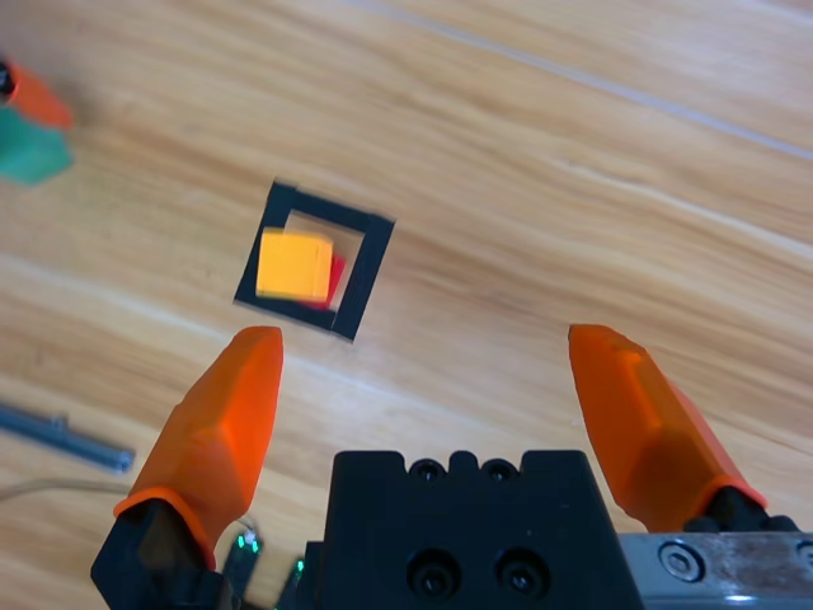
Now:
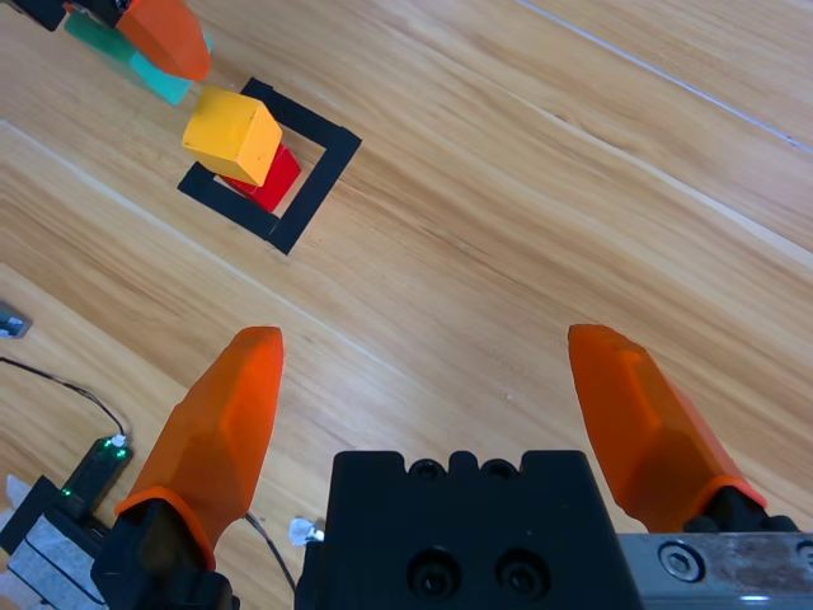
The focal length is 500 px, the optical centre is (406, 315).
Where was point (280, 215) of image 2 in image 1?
[337, 306]
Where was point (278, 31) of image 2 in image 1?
[288, 128]
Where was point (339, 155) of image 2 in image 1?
[378, 239]
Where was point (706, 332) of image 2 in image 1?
[729, 331]
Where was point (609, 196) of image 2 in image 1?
[627, 229]
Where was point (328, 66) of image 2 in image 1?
[345, 155]
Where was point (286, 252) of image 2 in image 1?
[351, 339]
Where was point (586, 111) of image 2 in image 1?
[592, 153]
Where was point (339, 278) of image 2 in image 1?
[405, 354]
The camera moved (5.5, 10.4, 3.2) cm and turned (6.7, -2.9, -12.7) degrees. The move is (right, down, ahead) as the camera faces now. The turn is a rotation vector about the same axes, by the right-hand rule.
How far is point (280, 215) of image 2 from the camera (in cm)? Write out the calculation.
Match in image 1: (337, 306)
Lens distortion: small
Corrected for the turn = (337, 306) rotated by (-6.7, 2.9, 12.7) degrees = (359, 352)
Disparity in y = 352 - 215 = 137 px
Pixels from centre = 352 - 315 = 37 px
Depth = (focal length × move down - pixels from centre × move ahead) / disparity = (500 × 10.4 - 37 × 3.2) / 137 = (5200 - 118.4) / 137 = 5081.6 / 137 = 37.1 cm
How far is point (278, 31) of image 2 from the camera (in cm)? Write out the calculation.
Match in image 1: (288, 128)
Lens distortion: small
Corrected for the turn = (288, 128) rotated by (-6.7, 2.9, 12.7) degrees = (354, 176)
Disparity in y = 176 - 31 = 145 px
Pixels from centre = 176 - 315 = -139 px
Depth = (focal length × move down - pixels from centre × move ahead) / disparity = (500 × 10.4 - (-139) × 3.2) / 145 = (5200 - (-444.8)) / 145 = 5644.8 / 145 = 38.9 cm
